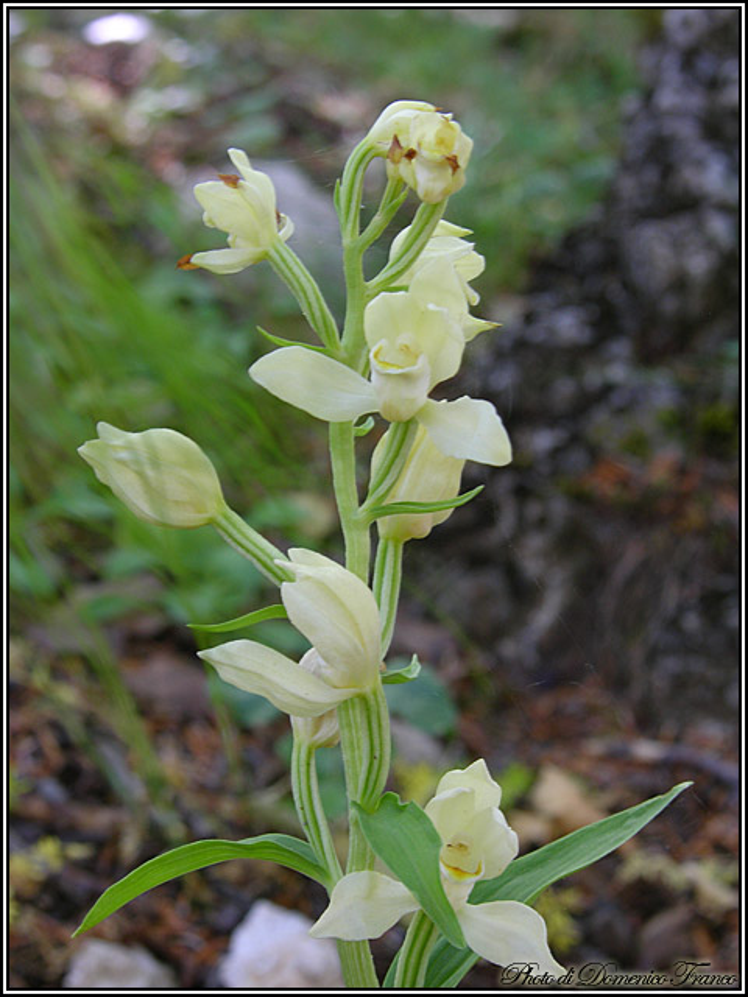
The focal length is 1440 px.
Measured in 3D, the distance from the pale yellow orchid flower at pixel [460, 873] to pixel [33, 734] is 22 cm.
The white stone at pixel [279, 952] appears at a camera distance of 36 cm.
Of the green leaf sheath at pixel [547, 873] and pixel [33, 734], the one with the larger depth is pixel [33, 734].
